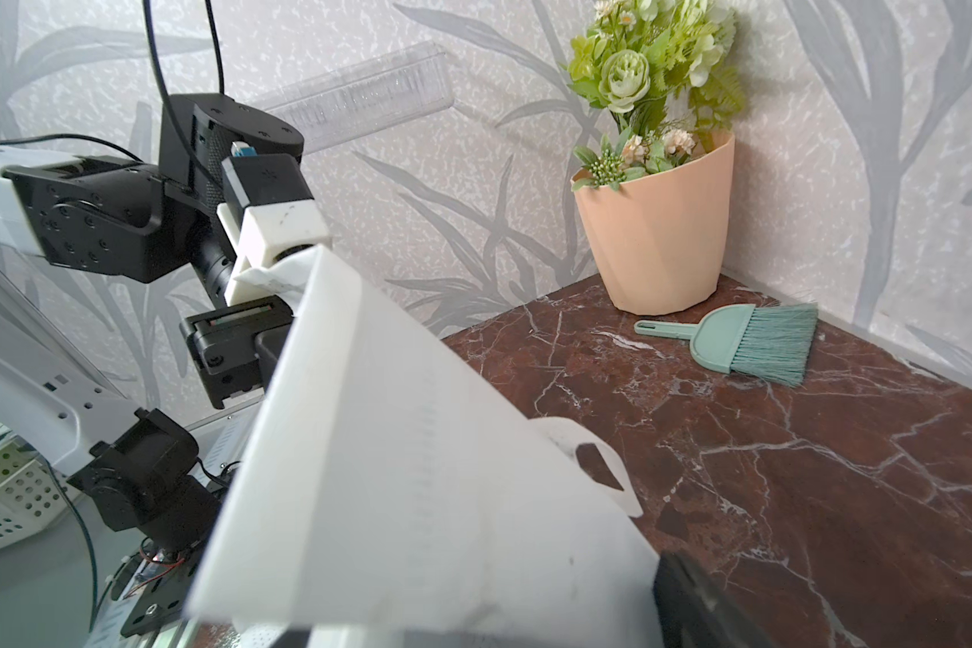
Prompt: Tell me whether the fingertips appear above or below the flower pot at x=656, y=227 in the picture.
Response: The fingertips appear below the flower pot at x=656, y=227 in the picture.

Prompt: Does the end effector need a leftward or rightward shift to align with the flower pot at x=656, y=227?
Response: Right, judging by the image.

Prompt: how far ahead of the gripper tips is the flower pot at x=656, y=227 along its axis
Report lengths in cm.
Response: Something like 40.2 centimetres.

